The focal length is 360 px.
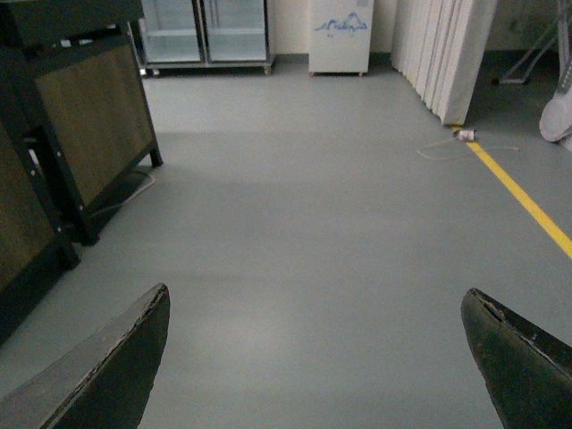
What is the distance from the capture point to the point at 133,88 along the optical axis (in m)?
1.511

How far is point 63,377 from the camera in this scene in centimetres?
6.4

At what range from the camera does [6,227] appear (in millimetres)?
912

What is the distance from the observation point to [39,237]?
39.94 inches

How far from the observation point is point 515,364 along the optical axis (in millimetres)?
79

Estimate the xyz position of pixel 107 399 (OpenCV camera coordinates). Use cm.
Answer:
(-3.6, 3.6, 7.1)

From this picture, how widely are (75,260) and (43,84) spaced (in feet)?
1.748

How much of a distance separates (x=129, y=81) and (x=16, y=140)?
2.116 ft

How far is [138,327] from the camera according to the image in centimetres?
8.0

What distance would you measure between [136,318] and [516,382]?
87 millimetres

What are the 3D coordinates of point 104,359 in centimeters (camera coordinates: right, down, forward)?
(-3.6, 2.8, 6.9)

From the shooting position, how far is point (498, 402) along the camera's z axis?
85 millimetres

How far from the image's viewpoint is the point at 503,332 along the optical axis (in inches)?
3.23

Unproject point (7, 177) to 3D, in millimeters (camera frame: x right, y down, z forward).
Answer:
(-723, -108, 915)

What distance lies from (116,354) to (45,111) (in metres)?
1.209

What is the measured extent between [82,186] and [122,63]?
1.883 ft

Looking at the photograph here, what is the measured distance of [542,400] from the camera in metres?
0.072

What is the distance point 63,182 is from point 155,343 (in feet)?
3.988
